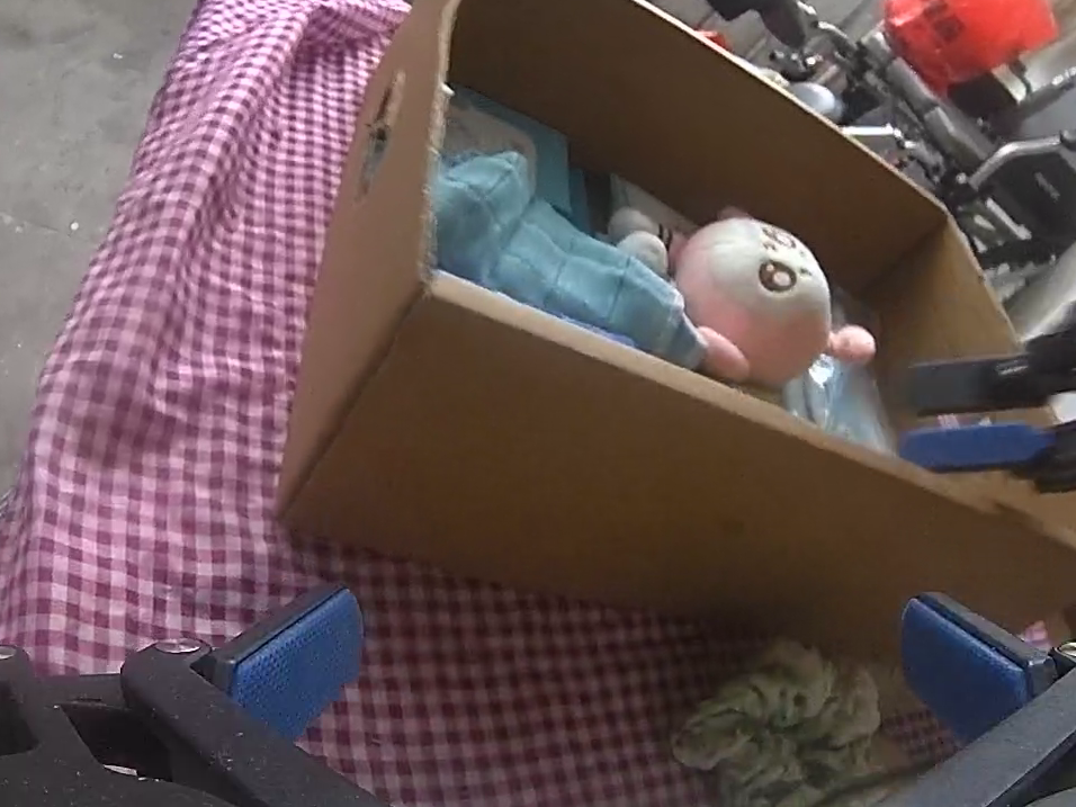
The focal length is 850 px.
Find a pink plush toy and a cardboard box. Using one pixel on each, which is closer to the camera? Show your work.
Pink plush toy: at (751, 284), depth ≈ 38.7 cm
Cardboard box: at (469, 431), depth ≈ 20.8 cm
Comparison: 20.8 < 38.7
Closer to the camera: cardboard box
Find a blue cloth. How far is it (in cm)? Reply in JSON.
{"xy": [501, 238], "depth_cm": 34.0}
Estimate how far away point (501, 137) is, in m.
0.405
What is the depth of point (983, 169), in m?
1.231
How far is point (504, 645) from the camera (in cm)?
26.9
